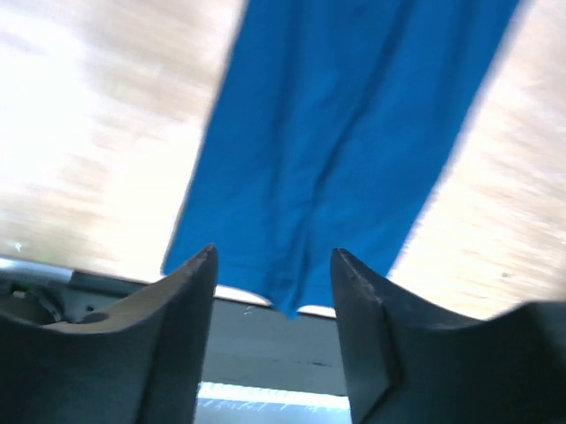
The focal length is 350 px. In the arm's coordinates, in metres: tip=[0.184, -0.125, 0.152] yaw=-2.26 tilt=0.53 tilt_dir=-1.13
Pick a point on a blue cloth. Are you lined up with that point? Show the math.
Blue cloth: pixel (347, 96)
Where the gripper would land: (235, 171)
Error right in the picture ≈ 0.087 m
Error up in the picture ≈ 0.055 m
Picture right, in the arm's axes = (cos(yaw), sin(yaw)) = (cos(-2.26), sin(-2.26)) = (-0.636, -0.772)
Picture up, in the arm's axes = (-sin(yaw), cos(yaw)) = (0.772, -0.636)
Move = error right · picture right + error up · picture up = 0.087 · (-0.636, -0.772) + 0.055 · (0.772, -0.636) = (-0.013, -0.102) m
New position = tip + move = (0.184, -0.125) + (-0.013, -0.102) = (0.171, -0.227) m
Length of the move = √((-0.013)² + (-0.102)²) = 0.103 m
Lined up (within 0.02 m)? 0.103 ≥ 0.02, so no
